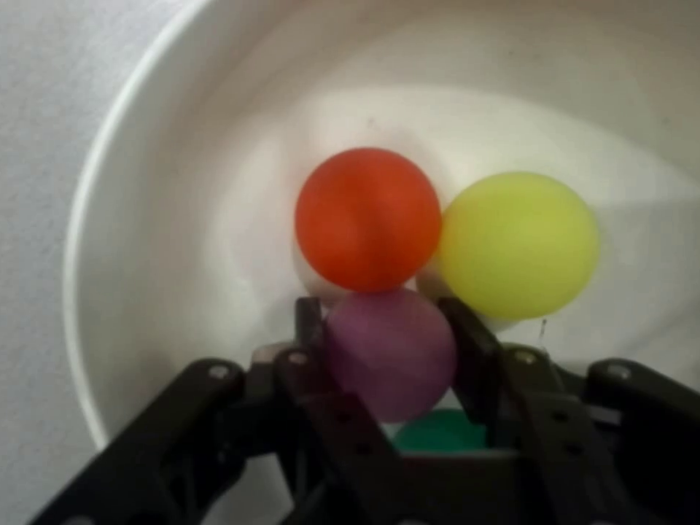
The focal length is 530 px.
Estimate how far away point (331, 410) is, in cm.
9.9
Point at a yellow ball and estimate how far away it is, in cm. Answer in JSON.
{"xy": [520, 245], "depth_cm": 13.3}
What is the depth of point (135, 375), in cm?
13.9
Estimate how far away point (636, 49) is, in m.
0.127
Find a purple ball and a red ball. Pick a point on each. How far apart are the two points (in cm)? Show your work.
Purple ball: at (392, 357), depth: about 13.7 cm
Red ball: at (367, 219), depth: about 13.8 cm
Difference across the image: about 3.6 cm
Depth difference = 13.8 - 13.7 = 0.1 cm
Distance = sqrt(difference across the image^2 + depth difference^2) = sqrt(3.6^2 + 0.1^2) = 3.6 cm
